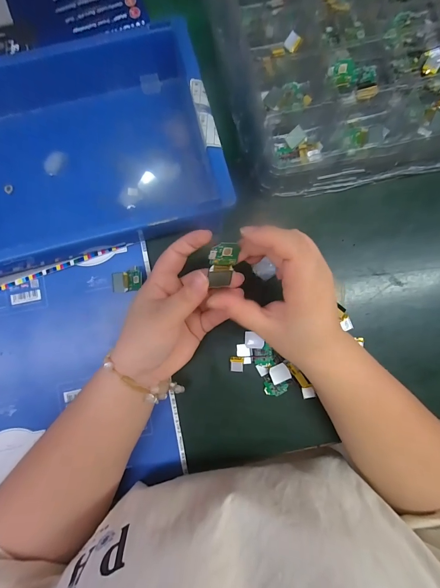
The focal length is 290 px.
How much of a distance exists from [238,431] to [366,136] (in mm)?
333

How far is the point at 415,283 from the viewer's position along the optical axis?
32.8 cm

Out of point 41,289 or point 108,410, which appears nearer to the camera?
point 108,410

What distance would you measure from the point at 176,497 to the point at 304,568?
4.07 inches

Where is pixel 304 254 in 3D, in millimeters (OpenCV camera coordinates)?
(57, -27, 195)

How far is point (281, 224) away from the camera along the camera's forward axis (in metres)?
0.326

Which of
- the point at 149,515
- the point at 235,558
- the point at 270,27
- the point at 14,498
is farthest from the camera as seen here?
the point at 270,27

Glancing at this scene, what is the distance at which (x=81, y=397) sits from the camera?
0.258 meters

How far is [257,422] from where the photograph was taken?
1.030 feet

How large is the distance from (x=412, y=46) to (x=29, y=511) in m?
0.574

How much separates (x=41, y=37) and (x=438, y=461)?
2.116 feet

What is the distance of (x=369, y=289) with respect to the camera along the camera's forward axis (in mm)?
329

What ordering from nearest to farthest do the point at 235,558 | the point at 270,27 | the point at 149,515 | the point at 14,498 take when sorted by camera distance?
the point at 235,558
the point at 149,515
the point at 14,498
the point at 270,27

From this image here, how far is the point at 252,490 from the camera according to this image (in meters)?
0.233

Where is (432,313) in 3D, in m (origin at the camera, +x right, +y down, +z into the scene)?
(0.245, 0.022, 0.332)

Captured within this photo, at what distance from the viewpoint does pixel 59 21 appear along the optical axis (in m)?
0.369

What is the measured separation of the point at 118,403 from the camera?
0.823 feet

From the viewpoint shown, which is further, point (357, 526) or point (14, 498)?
point (14, 498)

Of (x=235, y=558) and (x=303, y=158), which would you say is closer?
(x=235, y=558)

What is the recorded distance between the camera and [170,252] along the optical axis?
264 mm

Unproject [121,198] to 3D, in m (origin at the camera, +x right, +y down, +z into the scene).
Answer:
(-0.107, -0.104, 0.312)

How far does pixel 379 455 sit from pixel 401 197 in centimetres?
28.4

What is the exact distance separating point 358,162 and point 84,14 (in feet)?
1.291
